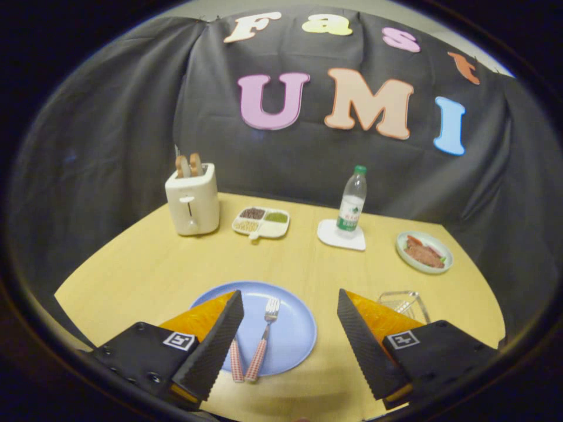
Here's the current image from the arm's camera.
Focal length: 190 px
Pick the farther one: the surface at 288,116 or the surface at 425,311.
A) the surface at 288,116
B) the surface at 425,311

A) the surface at 288,116

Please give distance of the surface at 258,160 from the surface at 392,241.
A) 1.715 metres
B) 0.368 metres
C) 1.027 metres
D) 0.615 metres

D) 0.615 metres

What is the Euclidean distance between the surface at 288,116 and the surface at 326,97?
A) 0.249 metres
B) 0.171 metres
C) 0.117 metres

B) 0.171 metres

